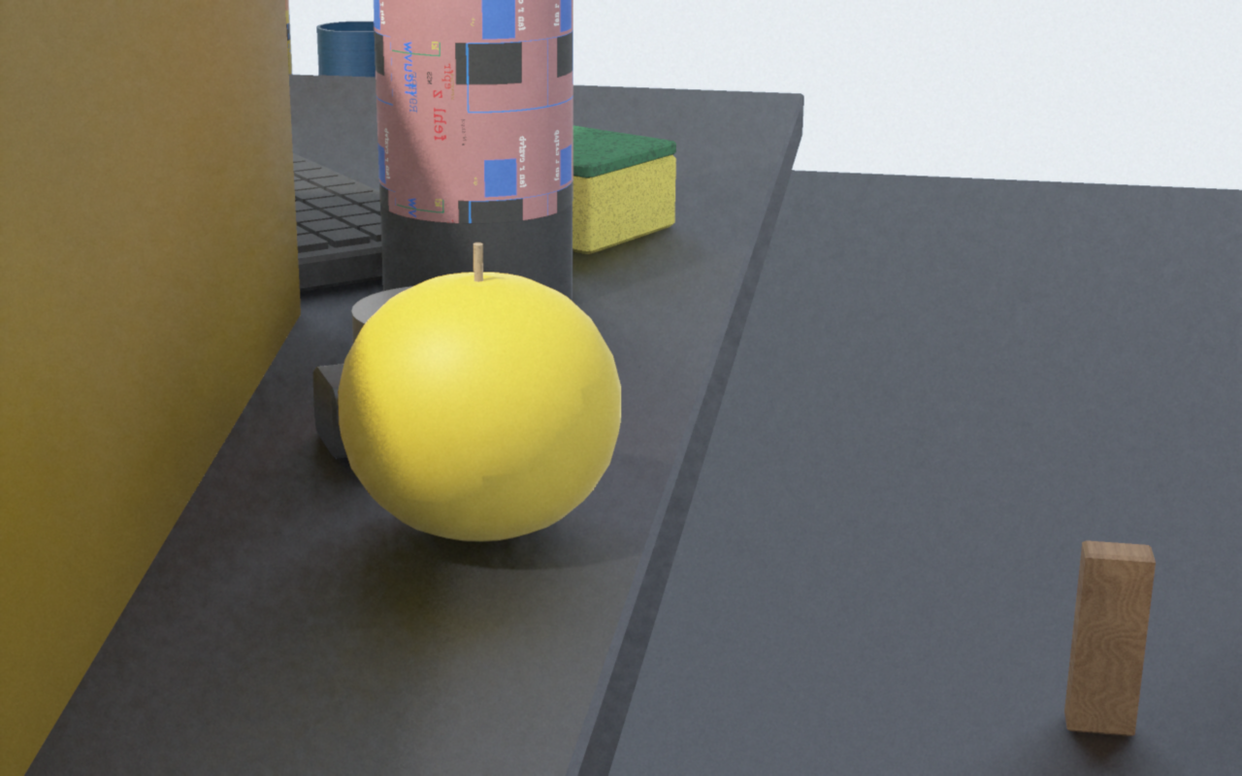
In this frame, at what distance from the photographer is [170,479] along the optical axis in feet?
1.632

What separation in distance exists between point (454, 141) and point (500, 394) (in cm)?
22.8

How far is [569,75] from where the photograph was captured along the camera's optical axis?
26.83 inches

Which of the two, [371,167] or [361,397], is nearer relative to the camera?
[361,397]

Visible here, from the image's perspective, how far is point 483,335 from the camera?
18.09 inches

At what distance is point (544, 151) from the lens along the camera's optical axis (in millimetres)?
675

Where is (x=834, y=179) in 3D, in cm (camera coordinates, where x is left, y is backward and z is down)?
(-58.5, -488.2, -56.9)

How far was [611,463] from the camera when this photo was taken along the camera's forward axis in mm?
551

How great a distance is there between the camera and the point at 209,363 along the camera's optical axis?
0.542 meters

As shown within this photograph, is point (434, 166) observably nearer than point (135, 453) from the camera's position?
No

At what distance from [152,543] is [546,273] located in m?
0.248

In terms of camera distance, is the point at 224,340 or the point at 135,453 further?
the point at 224,340

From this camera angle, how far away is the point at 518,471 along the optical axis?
0.460m

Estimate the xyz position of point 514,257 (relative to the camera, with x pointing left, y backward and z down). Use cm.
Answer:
(4.0, -68.0, -5.0)

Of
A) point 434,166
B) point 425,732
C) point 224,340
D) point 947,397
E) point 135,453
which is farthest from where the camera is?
point 947,397

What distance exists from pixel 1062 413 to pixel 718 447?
640mm

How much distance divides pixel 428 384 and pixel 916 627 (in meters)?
1.965

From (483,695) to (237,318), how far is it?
214mm

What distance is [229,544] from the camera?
49.0 cm

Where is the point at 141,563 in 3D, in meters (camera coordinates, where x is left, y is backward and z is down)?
(0.126, -0.468, 0.046)

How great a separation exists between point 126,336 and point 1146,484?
8.406 ft

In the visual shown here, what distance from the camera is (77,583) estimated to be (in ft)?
1.356

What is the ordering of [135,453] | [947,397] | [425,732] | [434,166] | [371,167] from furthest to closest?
1. [947,397]
2. [371,167]
3. [434,166]
4. [135,453]
5. [425,732]
